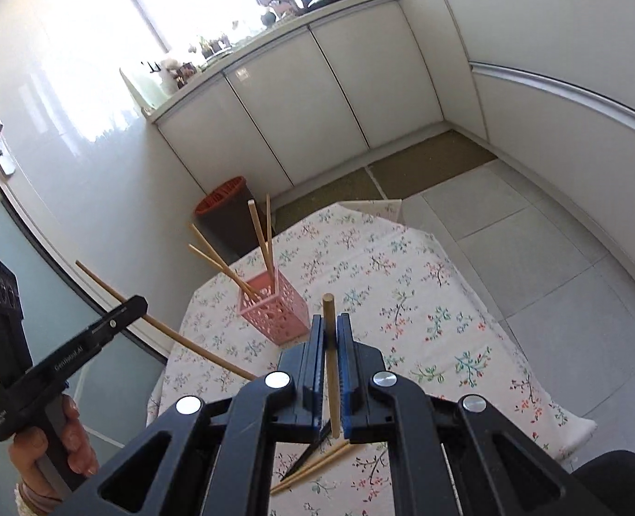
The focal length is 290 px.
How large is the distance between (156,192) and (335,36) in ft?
3.13

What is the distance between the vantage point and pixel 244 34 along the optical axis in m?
1.30

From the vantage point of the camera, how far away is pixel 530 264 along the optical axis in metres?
0.59

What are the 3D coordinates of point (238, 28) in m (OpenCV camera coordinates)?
(-0.499, -1.386, 1.271)

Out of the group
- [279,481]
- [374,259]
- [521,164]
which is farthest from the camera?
[521,164]

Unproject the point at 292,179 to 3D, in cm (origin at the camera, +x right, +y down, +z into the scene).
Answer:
(-12.3, -37.7, 133.9)

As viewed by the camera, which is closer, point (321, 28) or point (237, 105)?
point (321, 28)

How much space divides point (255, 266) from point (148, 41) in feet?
5.62

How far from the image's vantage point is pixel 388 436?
0.06 m

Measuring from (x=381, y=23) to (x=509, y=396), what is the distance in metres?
1.30

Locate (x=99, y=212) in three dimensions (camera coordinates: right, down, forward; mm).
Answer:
(-669, -136, 682)

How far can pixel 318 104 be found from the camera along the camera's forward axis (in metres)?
1.11

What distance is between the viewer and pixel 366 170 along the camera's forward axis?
4.295ft

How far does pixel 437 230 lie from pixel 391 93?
0.69 metres

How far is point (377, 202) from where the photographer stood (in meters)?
0.69

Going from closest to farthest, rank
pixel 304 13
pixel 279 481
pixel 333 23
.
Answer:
1. pixel 279 481
2. pixel 333 23
3. pixel 304 13

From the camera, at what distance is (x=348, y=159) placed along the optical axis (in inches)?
51.05

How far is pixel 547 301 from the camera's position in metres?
0.50

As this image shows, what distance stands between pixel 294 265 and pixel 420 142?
1042 millimetres

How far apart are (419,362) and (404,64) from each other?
3.953ft

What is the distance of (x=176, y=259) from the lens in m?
0.97

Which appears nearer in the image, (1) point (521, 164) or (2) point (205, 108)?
(1) point (521, 164)

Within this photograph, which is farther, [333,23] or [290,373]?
[333,23]
